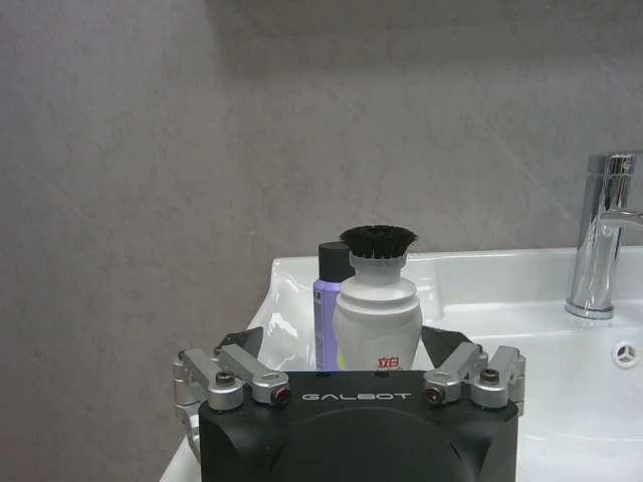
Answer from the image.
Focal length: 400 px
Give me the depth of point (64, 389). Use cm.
Somewhere near 58.5 centimeters.
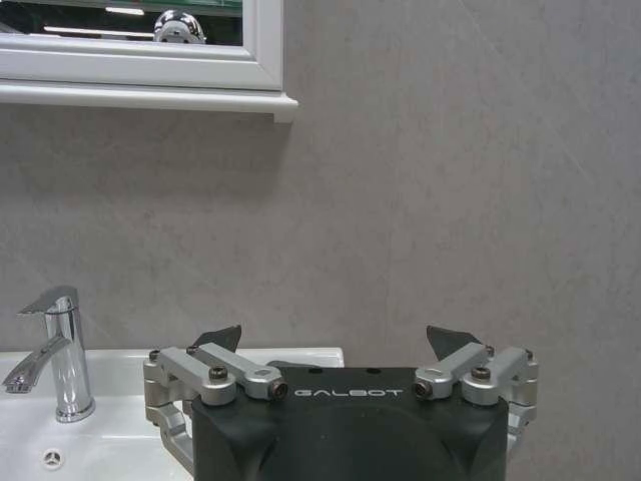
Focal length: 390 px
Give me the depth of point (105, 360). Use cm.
Somewhere near 60.9 centimeters.
